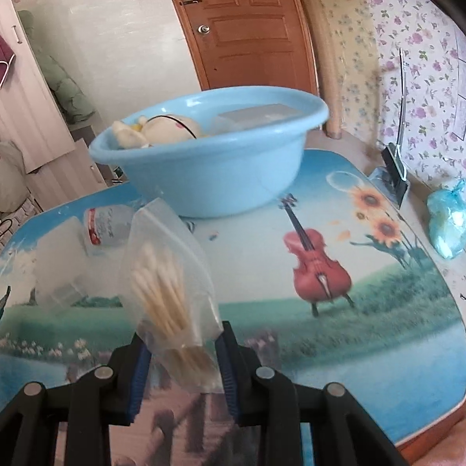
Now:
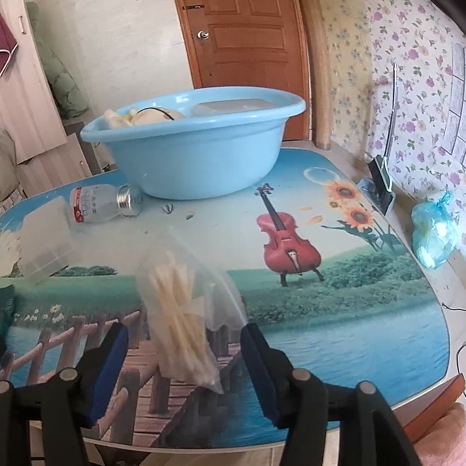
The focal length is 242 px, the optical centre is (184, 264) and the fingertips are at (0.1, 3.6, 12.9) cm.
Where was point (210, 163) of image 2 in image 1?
[232, 180]
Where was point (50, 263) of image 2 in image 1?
[69, 294]
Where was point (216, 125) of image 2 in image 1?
[239, 144]
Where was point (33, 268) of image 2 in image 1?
[52, 301]
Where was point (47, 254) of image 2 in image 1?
[65, 285]
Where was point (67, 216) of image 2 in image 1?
[82, 239]
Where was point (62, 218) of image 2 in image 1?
[77, 242]
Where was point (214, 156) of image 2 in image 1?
[237, 173]
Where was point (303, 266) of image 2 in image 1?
[334, 292]
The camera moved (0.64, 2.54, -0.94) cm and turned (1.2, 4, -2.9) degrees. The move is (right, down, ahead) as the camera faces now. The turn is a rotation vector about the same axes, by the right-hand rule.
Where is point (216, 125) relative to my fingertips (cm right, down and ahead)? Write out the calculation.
Match in image 1: (239, 144)
Lens distortion: too large to triangulate
Depth by eye ≈ 14.3 cm
Right of the camera ≈ 2.2 cm
Down from the camera ≈ -9.4 cm
From the fingertips = (right, down, depth) - fingertips = (2.2, -9.4, 14.3) - (0.1, 3.6, 12.9) = (2.1, -13.0, 1.4) cm
Between the fingers? no
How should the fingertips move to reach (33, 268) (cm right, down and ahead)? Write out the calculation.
Match in image 1: (52, 301)
Lens distortion: too large to triangulate
Depth by eye ≈ 18.2 cm
Right of the camera ≈ -13.2 cm
Down from the camera ≈ 0.4 cm
From the fingertips = (right, down, depth) - fingertips = (-13.2, 0.4, 18.2) - (0.1, 3.6, 12.9) = (-13.3, -3.2, 5.3) cm
Between the fingers? no
